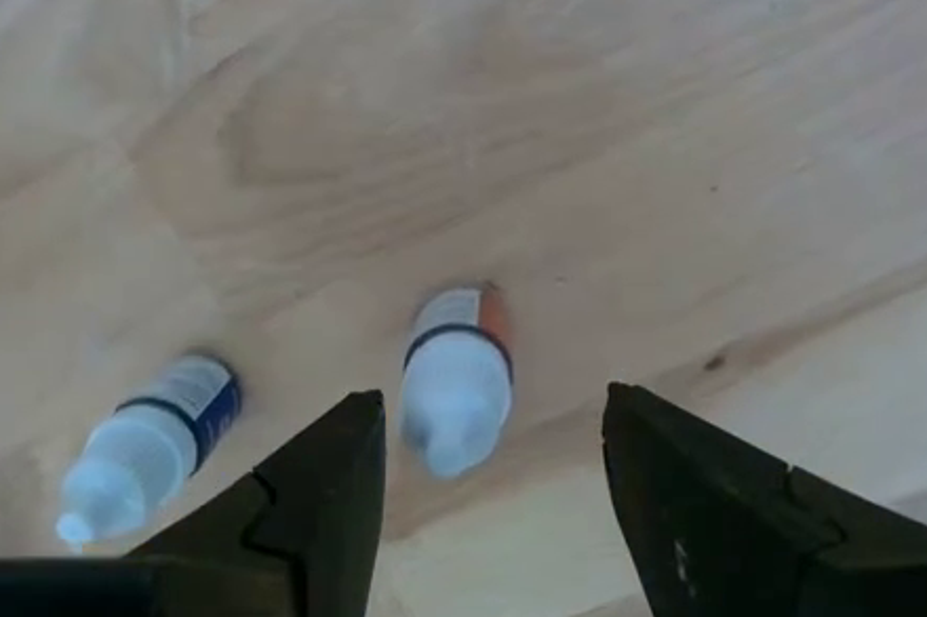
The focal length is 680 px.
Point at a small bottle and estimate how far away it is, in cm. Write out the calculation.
Position in the image: (458, 369)
Edge pixels: (403, 382), (510, 382)
Apparent size = 510 - 403 = 107 px
Real size: about 1.7 cm
Depth = focal length * real size / apparent size = 680 * 1.7 / 107 = 10.8 cm
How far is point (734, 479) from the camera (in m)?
0.07
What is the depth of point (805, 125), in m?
0.12
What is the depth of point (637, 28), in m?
0.12
